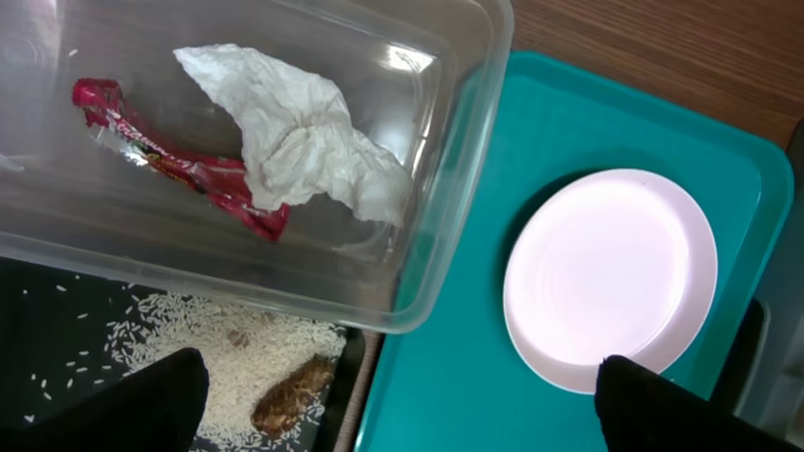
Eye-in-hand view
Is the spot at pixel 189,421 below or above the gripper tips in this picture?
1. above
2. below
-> 2.
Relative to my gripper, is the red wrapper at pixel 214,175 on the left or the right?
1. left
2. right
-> 1.
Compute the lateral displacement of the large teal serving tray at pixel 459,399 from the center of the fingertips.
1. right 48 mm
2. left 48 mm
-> 1.
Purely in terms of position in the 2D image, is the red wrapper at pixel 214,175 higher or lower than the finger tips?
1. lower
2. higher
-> 2.
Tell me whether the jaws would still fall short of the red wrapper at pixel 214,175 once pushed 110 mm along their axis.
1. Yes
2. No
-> 1.
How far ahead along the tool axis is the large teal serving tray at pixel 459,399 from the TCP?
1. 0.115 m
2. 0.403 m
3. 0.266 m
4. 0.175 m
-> 4.
